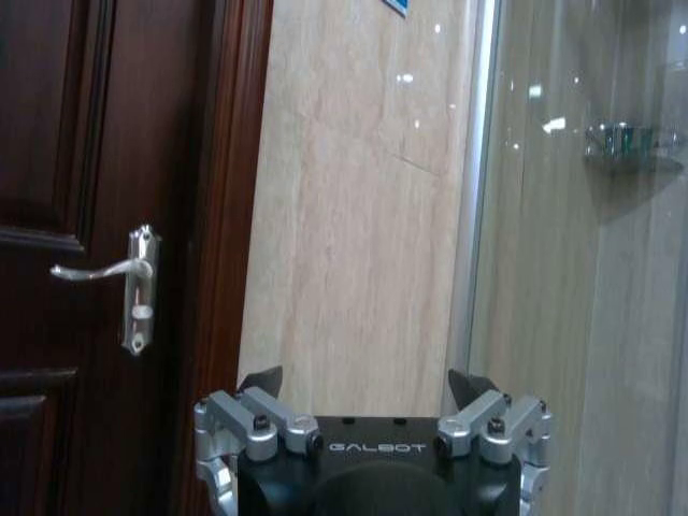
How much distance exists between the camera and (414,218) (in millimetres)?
745

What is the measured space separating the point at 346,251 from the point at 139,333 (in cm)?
34.7

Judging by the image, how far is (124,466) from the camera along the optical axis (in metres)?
0.531

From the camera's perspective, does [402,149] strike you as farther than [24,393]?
Yes

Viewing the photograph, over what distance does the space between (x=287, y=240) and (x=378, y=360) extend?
26.8 centimetres

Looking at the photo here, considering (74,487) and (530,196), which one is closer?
(74,487)

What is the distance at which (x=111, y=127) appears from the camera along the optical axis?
508 mm

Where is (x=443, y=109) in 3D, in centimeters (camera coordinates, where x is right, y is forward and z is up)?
(21.3, 78.9, 25.6)

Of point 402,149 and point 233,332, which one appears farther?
point 402,149

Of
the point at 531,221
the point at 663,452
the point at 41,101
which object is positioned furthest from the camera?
the point at 531,221

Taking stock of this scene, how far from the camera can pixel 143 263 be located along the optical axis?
0.520 m

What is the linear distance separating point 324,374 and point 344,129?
0.332 metres

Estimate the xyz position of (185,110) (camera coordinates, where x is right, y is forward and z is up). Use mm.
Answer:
(-262, 561, 181)

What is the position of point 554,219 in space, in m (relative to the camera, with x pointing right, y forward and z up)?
(0.415, 0.707, 0.062)

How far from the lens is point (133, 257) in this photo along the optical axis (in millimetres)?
524

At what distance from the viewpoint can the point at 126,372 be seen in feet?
1.733

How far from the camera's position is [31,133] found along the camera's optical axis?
461 mm

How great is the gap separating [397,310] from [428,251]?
13.0cm

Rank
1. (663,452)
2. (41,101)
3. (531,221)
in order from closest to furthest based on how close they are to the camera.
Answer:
(41,101) → (663,452) → (531,221)

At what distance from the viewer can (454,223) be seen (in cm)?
82.6

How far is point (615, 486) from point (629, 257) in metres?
0.287

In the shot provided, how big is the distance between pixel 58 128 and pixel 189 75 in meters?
0.186

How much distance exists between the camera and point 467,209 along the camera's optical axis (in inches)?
32.80
